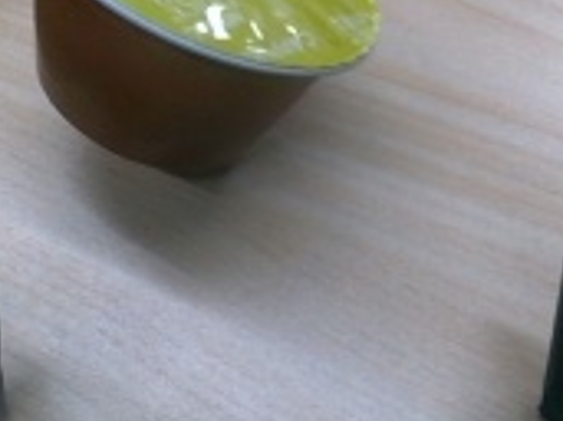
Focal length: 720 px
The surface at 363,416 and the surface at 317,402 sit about 7 mm from each other.
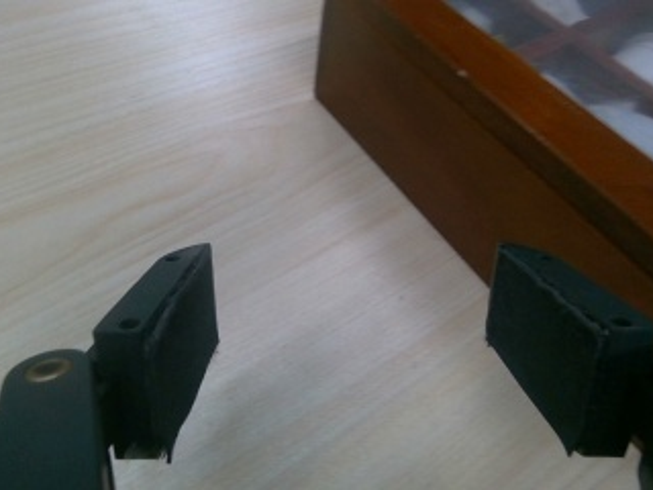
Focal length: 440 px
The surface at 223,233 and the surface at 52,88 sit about 110 mm from each other.
